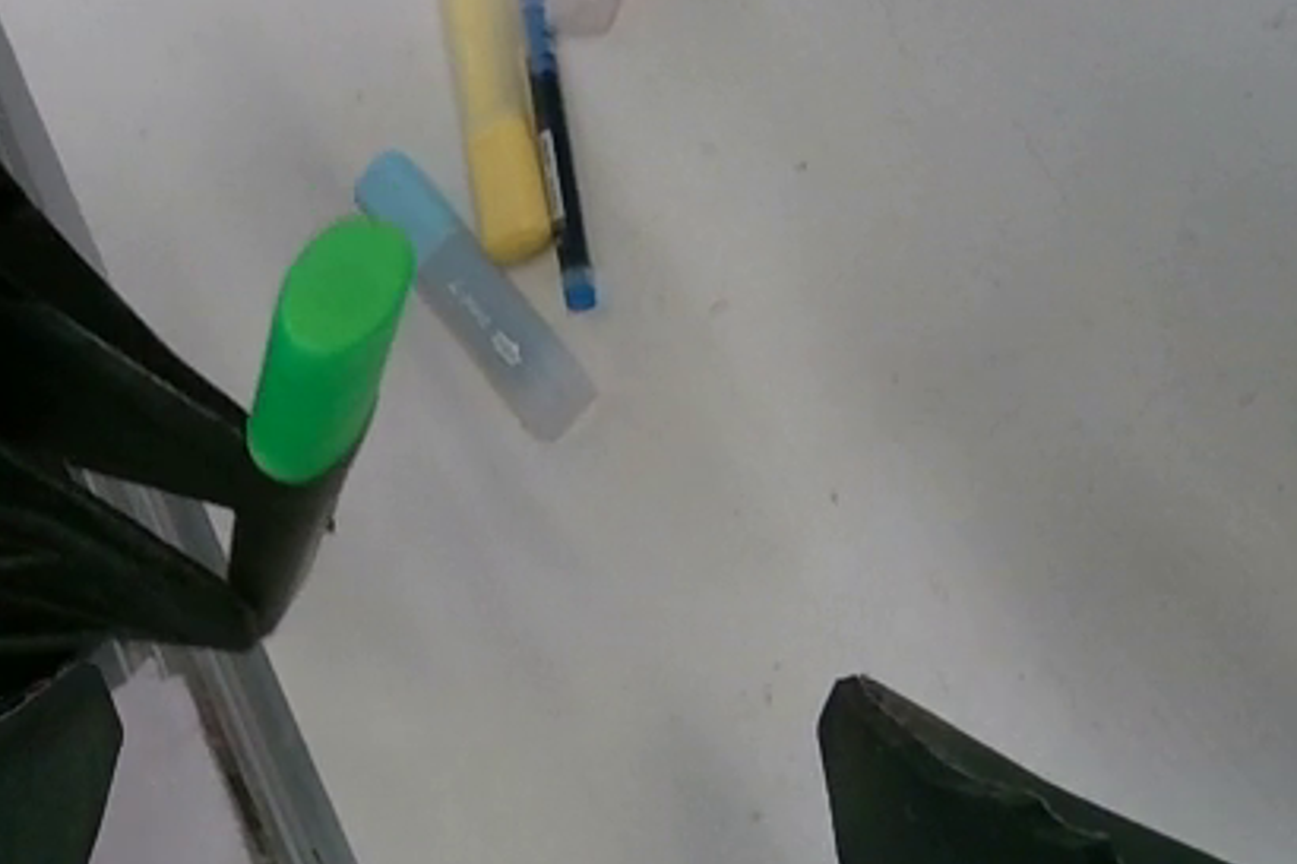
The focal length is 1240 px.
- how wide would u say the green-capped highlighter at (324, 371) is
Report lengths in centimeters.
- 1.6 cm
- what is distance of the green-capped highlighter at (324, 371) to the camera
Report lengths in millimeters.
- 162 mm
